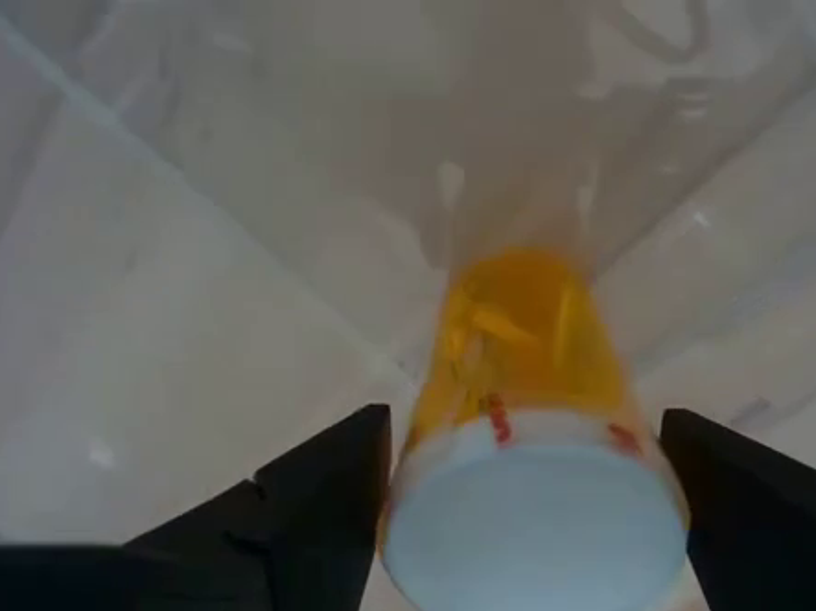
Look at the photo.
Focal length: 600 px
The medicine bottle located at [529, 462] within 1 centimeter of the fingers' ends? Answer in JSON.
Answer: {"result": false}
